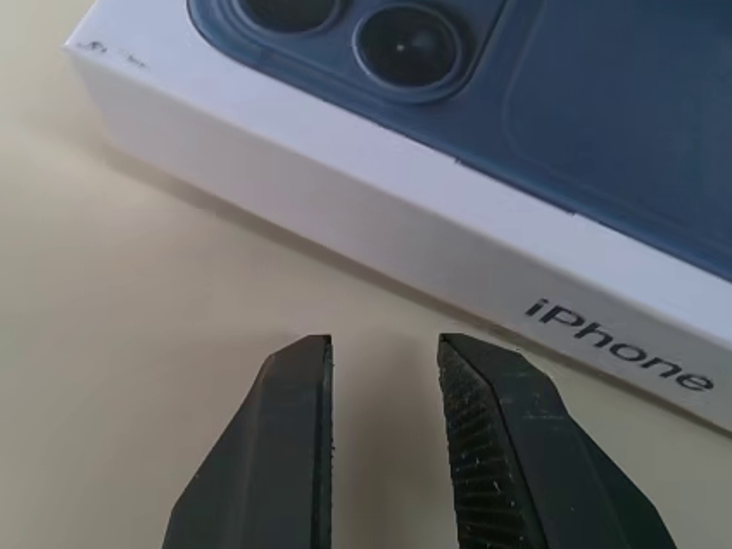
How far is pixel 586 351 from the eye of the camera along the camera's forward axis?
0.102 meters

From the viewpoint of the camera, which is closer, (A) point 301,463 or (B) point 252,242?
(A) point 301,463

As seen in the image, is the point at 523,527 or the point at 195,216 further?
the point at 195,216

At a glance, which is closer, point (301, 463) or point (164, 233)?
point (301, 463)

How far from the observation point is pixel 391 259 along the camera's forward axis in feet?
0.328

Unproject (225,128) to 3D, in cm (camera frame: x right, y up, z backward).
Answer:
(-1.8, 1.9, -8.7)

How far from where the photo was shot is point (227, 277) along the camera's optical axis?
0.110 m

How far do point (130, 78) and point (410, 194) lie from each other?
39mm

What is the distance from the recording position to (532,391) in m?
0.076

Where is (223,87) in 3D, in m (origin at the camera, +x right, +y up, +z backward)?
(-0.018, 0.024, -0.087)

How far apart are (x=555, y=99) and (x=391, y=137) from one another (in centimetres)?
2.4

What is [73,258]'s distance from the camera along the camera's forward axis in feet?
0.351

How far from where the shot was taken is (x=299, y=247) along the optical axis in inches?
4.53

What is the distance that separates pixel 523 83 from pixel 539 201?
18mm

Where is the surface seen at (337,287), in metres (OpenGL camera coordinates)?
(-0.005, -0.002, -0.113)

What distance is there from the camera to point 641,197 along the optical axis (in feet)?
0.303

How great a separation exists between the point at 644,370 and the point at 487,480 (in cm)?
3.9

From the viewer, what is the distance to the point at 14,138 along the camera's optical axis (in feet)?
0.377

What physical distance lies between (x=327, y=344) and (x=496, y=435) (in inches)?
1.05

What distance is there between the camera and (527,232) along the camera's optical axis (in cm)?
8.6
